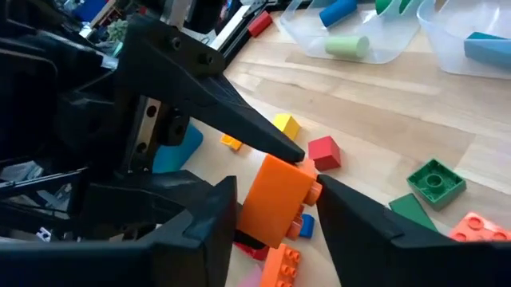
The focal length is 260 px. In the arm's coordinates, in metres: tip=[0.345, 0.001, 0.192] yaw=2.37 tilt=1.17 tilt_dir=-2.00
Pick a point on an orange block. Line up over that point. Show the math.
Orange block: pixel (286, 187)
Going straight down, the gripper lands at: (281, 188)
Gap right in the image ≈ 0.009 m
Gap up in the image ≈ -0.008 m
Image right, in the arm's axes = (cos(yaw), sin(yaw)) = (cos(2.37), sin(2.37)) = (-0.717, 0.697)
Image up, in the arm's axes = (-sin(yaw), cos(yaw)) = (-0.697, -0.717)
Move = gap right * image right + gap up * image up = 0.009 * (-0.717, 0.697) + (-0.008) * (-0.697, -0.717) = (-0.001, 0.012) m
Target = tip + move = (0.345, 0.001) + (-0.001, 0.012) = (0.344, 0.013) m
Length of the move = sqrt((-0.001)^2 + 0.012^2) = 0.012 m
Lined up to begin with (within 0.02 m)? 0.012 < 0.02, so yes
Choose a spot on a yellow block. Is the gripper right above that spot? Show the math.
Yellow block: pixel (284, 122)
Going straight down, the gripper lands at: (281, 188)
Gap right in the image ≈ -0.089 m
Gap up in the image ≈ 0.213 m
Image right, in the arm's axes = (cos(yaw), sin(yaw)) = (cos(2.37), sin(2.37)) = (-0.717, 0.697)
Image up, in the arm's axes = (-sin(yaw), cos(yaw)) = (-0.697, -0.717)
Move = gap right * image right + gap up * image up = -0.089 * (-0.717, 0.697) + 0.213 * (-0.697, -0.717) = (-0.085, -0.215) m
Target = tip + move = (0.345, 0.001) + (-0.085, -0.215) = (0.260, -0.214) m
Length of the move = sqrt((-0.085)^2 + (-0.215)^2) = 0.231 m
Lined up (within 0.02 m)? 0.231 >= 0.02, so no
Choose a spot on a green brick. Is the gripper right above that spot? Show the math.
Green brick: pixel (435, 182)
Going straight down, the gripper lands at: (281, 188)
Gap right in the image ≈ 0.050 m
Gap up in the image ≈ 0.070 m
Image right, in the arm's axes = (cos(yaw), sin(yaw)) = (cos(2.37), sin(2.37)) = (-0.717, 0.697)
Image up, in the arm's axes = (-sin(yaw), cos(yaw)) = (-0.697, -0.717)
Move = gap right * image right + gap up * image up = 0.050 * (-0.717, 0.697) + 0.070 * (-0.697, -0.717) = (-0.085, -0.015) m
Target = tip + move = (0.345, 0.001) + (-0.085, -0.015) = (0.260, -0.014) m
Length of the move = sqrt((-0.085)^2 + (-0.015)^2) = 0.086 m
Lined up (within 0.02 m)? 0.086 >= 0.02, so no
